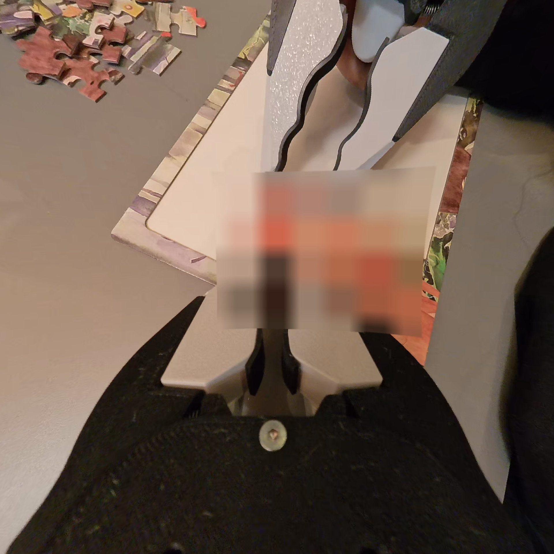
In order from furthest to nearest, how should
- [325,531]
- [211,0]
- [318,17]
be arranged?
[211,0] → [318,17] → [325,531]

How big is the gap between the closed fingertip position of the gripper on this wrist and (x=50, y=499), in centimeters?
13.0

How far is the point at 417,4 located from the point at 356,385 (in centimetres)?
15.3

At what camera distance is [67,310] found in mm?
130

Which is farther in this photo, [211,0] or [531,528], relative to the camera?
[211,0]

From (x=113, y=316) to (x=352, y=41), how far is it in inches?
8.52

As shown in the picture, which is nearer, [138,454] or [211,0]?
[138,454]

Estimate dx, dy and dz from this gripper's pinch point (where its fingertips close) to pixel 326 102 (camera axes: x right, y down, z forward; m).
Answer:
(0.041, -0.132, 0.042)

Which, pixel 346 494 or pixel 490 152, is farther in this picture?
pixel 490 152

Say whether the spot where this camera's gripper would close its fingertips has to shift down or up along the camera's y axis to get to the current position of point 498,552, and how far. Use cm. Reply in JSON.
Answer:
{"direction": "down", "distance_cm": 5.8}

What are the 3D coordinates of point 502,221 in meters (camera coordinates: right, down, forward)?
(0.188, -0.046, 0.194)

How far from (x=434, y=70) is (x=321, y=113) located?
101mm

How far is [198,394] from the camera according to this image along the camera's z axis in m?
0.062

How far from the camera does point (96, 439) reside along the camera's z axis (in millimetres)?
53

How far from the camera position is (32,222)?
0.452 feet

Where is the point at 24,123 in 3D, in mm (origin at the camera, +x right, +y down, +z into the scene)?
(-164, -100, 151)

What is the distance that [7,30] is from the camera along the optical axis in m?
0.160

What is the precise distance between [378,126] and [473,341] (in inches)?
6.15

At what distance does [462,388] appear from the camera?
0.154 meters

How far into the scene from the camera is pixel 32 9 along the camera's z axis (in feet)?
0.551

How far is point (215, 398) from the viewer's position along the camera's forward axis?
60 mm

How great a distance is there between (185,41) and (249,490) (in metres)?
0.281

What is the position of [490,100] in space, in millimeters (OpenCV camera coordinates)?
(205, -170, 224)

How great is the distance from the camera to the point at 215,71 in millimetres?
186

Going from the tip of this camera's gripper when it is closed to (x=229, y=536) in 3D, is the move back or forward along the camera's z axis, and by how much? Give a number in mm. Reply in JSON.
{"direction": "back", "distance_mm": 115}

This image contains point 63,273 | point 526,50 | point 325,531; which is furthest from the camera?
point 526,50

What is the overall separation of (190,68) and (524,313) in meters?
0.315
